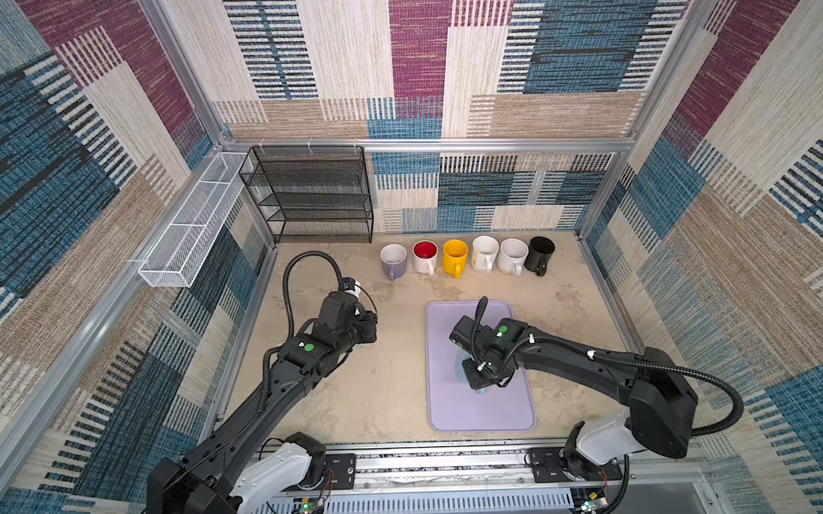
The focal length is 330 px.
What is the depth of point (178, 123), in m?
0.803
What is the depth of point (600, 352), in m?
0.496
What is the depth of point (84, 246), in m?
0.561
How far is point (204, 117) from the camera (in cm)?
87.3
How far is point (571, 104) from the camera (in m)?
0.900
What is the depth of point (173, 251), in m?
0.727
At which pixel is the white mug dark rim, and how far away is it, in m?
(425, 252), 1.109 m
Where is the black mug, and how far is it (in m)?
(541, 248), 1.070 m
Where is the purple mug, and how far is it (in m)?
(393, 255), 1.097 m
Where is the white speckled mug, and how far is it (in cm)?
(513, 252), 111.1 cm
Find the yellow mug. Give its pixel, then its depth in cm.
(455, 250), 109.2 cm
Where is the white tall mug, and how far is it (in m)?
(485, 247), 1.078 m
